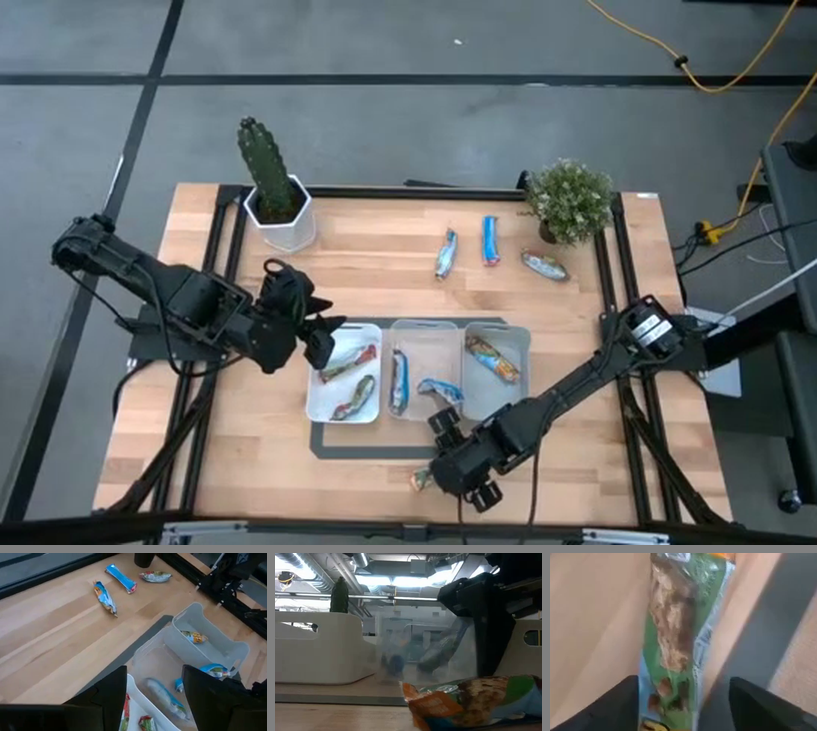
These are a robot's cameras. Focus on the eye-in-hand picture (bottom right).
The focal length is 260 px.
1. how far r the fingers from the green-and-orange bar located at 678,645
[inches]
1.1
